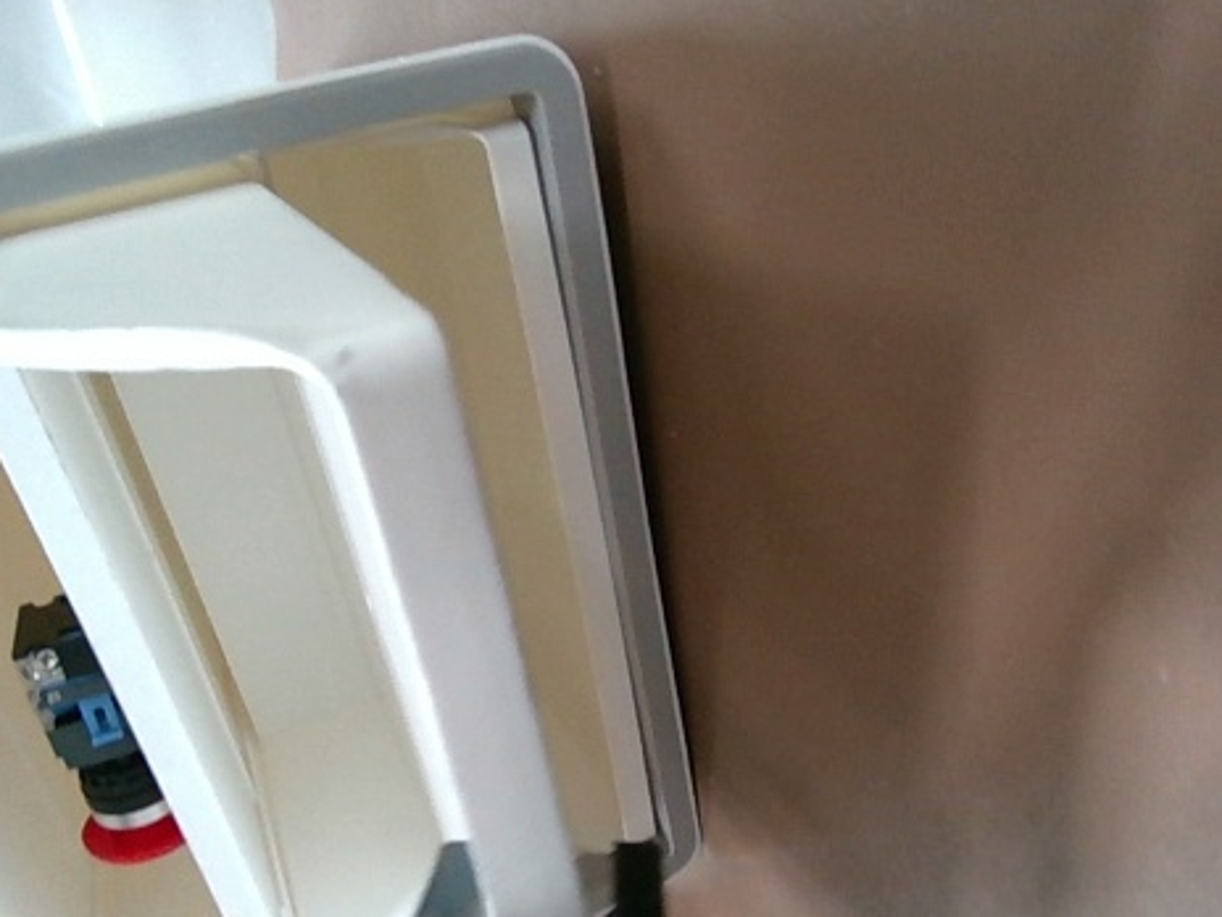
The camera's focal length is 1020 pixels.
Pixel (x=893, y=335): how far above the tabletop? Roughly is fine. 0 centimetres.
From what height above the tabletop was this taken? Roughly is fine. 12 centimetres.
